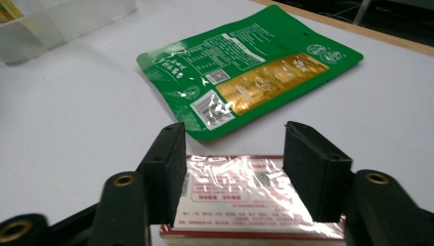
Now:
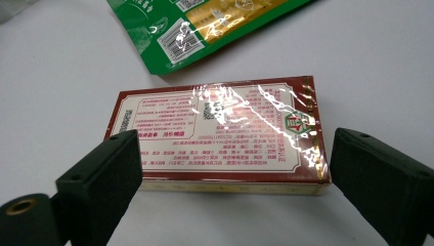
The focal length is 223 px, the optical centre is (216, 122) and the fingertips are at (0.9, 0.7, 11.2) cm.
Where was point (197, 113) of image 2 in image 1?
[248, 180]
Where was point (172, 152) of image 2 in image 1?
[233, 213]
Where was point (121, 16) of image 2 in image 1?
[152, 78]
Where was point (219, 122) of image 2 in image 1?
[268, 189]
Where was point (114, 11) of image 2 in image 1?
[143, 72]
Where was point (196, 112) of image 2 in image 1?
[247, 179]
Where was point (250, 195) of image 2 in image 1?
out of view
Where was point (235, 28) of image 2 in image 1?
[259, 104]
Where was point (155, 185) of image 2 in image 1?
[215, 242]
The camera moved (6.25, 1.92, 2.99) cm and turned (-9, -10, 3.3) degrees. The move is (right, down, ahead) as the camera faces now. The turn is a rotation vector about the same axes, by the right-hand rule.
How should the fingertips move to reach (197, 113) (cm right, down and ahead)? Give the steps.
In image 1: (248, 180)
Lens distortion: small
Without the rotation = (248, 180) rotated by (9, 10, -3.3) degrees = (290, 142)
Parallax in x = 290 − 197 = 93 px
Pixels from centre = 290 − 216 = 74 px
Depth = (focal length × move right − pixels from centre × move ahead) / parallax = (223 × 6.25 − 74 × 2.99) / 93 = (1393.75 − 221.26) / 93 = 1172.49 / 93 = 12.6 cm
Right of the camera = (x − centre x) × depth / focal length = (197 − 216) × 12.6 / 223 = -1.1 cm
Down from the camera = (y − centre y) × depth / focal length = (113 − 122) × 12.6 / 223 = -0.5 cm
From the fingertips = (right, down, depth) − fingertips = (-1.1, -0.5, 12.6) − (0.9, 0.7, 11.2) = (-2.0, -1.2, 1.4) cm
Between the fingers? no
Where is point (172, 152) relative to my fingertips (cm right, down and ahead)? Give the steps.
In image 1: (233, 213)
Lens distortion: small
Without the rotation = (233, 213) rotated by (9, 10, -3.3) degrees = (275, 174)
Parallax in x = 275 − 172 = 103 px
Pixels from centre = 275 − 216 = 59 px
Depth = (focal length × move right − pixels from centre × move ahead) / parallax = (223 × 6.25 − 59 × 2.99) / 103 = (1393.75 − 176.41) / 103 = 1217.34 / 103 = 11.8 cm
Right of the camera = (x − centre x) × depth / focal length = (172 − 216) × 11.8 / 223 = -2.3 cm
Down from the camera = (y − centre y) × depth / focal length = (152 − 122) × 11.8 / 223 = 1.6 cm
From the fingertips = (right, down, depth) − fingertips = (-2.3, 1.6, 11.8) − (0.9, 0.7, 11.2) = (-3.2, 0.9, 0.6) cm
Between the fingers? maybe
